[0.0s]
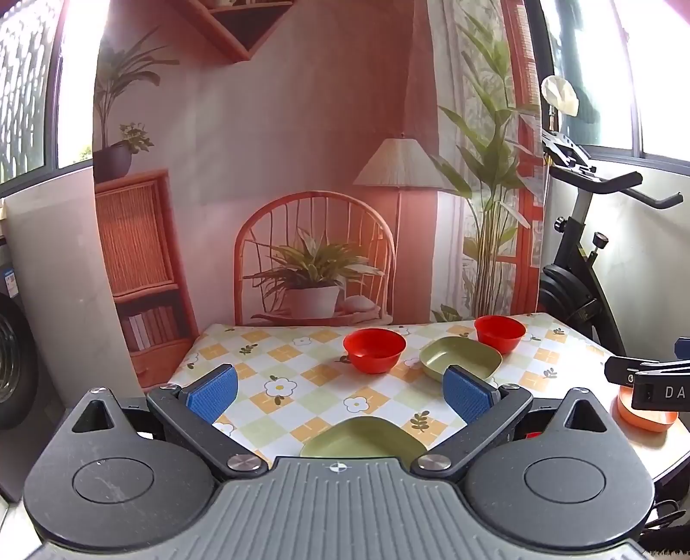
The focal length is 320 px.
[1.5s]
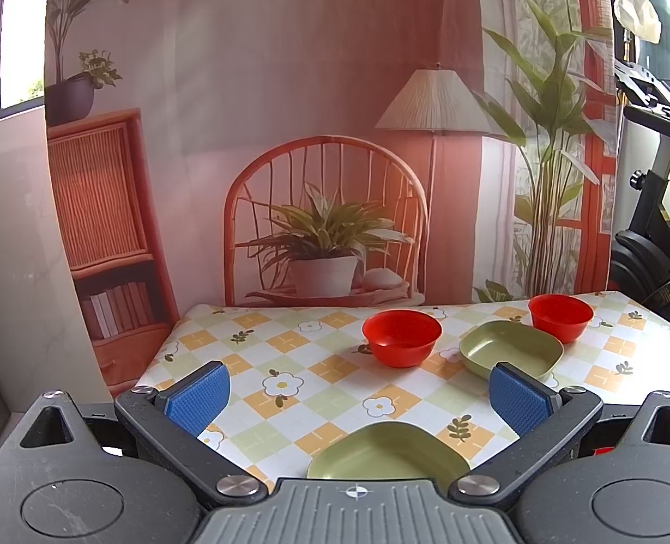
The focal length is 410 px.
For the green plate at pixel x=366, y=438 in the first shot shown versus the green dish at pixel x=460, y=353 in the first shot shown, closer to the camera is the green plate.
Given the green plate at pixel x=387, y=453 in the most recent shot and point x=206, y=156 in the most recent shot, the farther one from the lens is point x=206, y=156 in the most recent shot.
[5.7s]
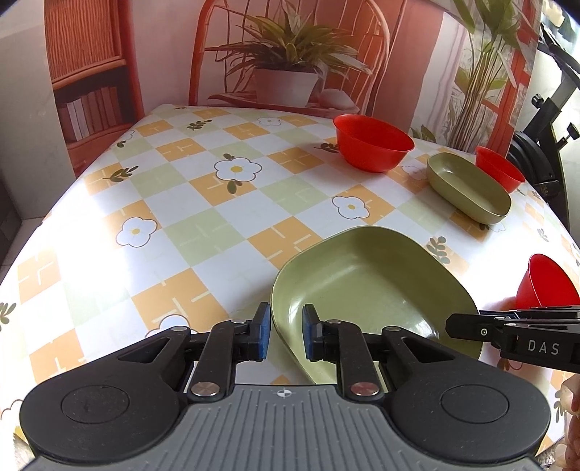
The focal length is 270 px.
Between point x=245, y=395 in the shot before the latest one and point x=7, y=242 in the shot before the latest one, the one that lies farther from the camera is point x=7, y=242 in the shot before the latest one.
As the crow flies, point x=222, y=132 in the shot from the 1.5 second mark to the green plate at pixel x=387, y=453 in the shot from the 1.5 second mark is 23.5 in.
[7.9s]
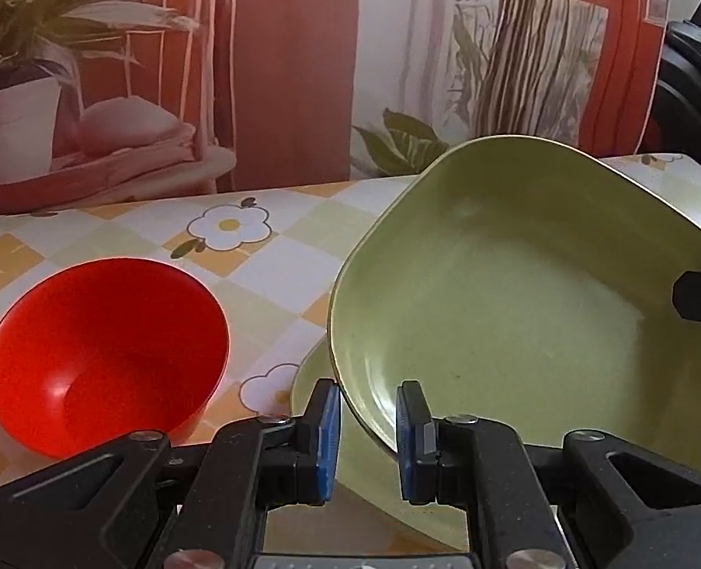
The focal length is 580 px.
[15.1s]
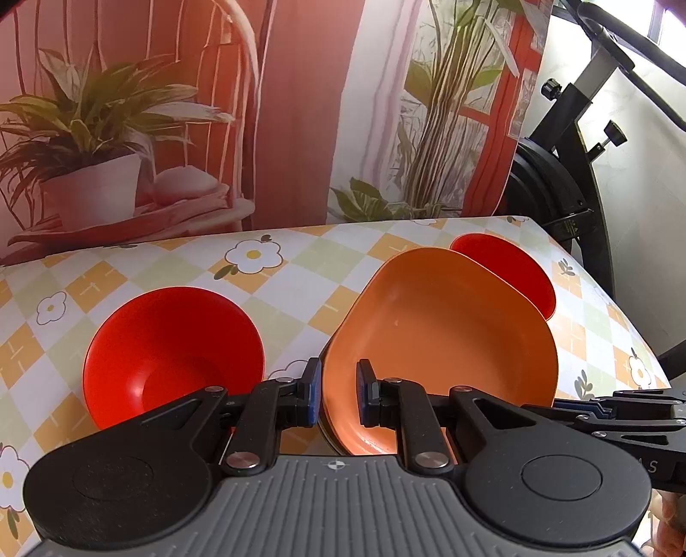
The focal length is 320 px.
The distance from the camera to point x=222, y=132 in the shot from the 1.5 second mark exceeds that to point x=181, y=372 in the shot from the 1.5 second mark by 4.0 in.
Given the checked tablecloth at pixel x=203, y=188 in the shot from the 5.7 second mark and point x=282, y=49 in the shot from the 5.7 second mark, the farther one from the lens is point x=282, y=49 in the shot from the 5.7 second mark.
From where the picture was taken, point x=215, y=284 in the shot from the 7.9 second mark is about 13.9 in away.
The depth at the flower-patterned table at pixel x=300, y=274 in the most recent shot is 12.0 in.
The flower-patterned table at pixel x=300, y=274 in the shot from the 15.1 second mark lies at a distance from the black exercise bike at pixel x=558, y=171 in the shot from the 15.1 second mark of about 24.8 in.
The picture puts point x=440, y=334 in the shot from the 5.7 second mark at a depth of 7.3 in.
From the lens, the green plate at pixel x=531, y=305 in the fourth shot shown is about 8.4 in away.
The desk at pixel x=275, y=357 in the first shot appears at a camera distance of 25.9 in.
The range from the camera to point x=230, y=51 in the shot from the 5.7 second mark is 17.6 in.
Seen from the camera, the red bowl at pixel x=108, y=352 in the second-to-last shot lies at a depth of 11.6 in.
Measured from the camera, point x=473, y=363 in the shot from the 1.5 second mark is 21.2 in away.
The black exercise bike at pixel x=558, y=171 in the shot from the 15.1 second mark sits 21.7 in from the camera.
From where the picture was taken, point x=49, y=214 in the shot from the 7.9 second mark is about 15.9 in away.
